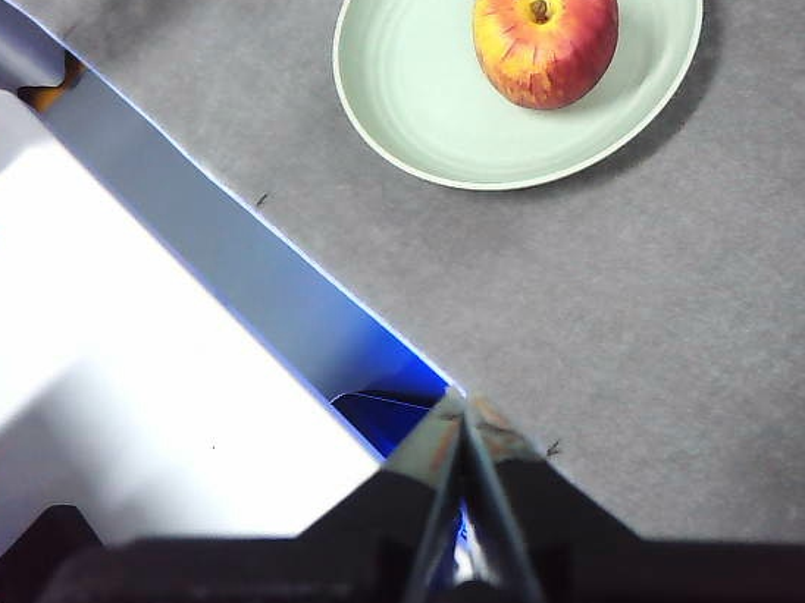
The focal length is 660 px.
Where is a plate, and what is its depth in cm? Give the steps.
Pixel: (425, 79)
Edge pixels: (332, 61), (691, 61)
Size in pixels = 691 - 332 = 359 px
Actual size ≈ 19.5 cm
Depth = focal length × actual size / size in pixels = 660 × 19.5 / 359 = 35.8 cm
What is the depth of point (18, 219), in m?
0.427
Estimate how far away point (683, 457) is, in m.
0.295
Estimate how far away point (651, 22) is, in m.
0.364
